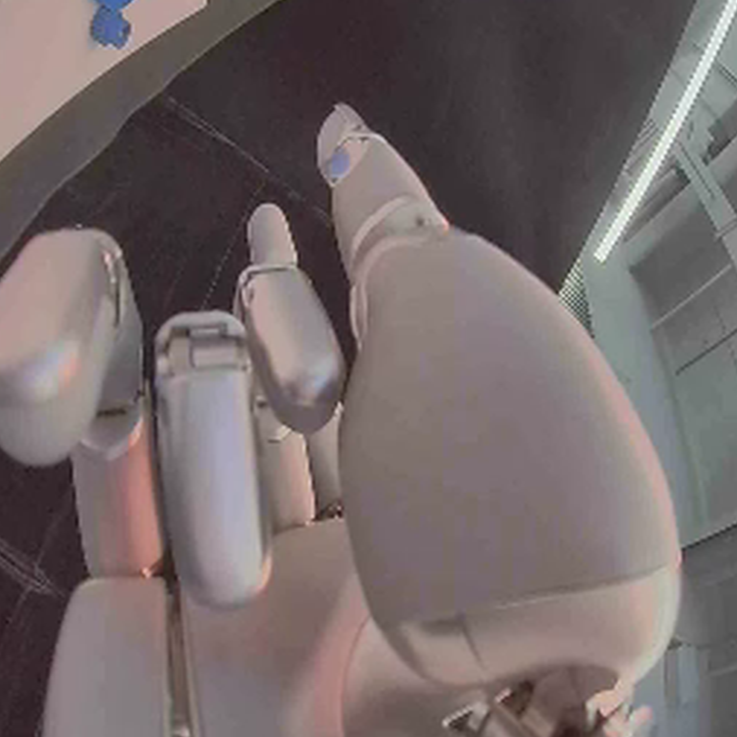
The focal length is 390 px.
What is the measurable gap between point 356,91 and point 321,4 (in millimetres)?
189

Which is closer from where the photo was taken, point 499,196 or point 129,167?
point 129,167

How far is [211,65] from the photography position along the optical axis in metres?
0.749

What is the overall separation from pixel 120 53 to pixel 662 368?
9.754 ft

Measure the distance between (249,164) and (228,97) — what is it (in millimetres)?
150

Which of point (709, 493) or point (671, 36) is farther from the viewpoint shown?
point (709, 493)

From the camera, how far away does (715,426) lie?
189.8 cm

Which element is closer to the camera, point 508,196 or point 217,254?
point 217,254

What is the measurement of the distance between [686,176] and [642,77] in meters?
1.999

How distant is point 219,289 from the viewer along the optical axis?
0.828m

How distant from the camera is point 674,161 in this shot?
2.179m

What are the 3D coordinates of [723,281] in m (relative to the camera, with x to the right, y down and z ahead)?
(2.342, -0.350, 1.919)

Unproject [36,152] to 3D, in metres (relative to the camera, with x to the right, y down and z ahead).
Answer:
(-0.223, -0.102, 0.189)

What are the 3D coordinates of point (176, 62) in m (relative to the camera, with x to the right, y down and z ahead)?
(-0.207, -0.247, 0.329)

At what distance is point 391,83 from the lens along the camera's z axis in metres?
0.830

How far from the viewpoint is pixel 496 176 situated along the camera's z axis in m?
1.005

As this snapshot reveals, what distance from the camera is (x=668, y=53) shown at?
2.534 ft

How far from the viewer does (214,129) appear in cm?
84.3

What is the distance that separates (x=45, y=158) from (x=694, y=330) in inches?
122.54

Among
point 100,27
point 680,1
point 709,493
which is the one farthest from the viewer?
point 709,493

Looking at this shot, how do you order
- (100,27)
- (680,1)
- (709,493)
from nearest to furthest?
(100,27) < (680,1) < (709,493)

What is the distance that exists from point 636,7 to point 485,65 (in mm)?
485

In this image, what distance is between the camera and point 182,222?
81.0 centimetres
